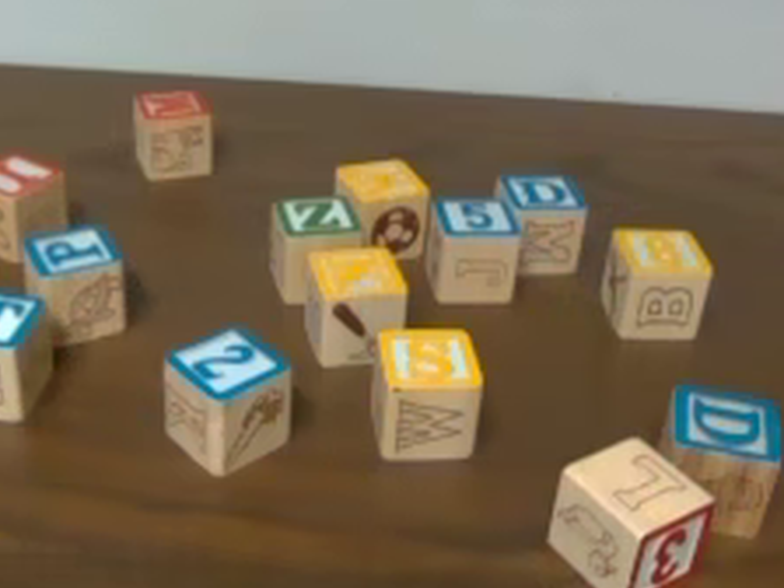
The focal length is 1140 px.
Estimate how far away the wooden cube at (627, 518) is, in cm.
32.5
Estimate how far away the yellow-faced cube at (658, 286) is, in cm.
42.3
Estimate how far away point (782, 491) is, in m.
0.35
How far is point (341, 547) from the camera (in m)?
0.33
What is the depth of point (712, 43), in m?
0.59
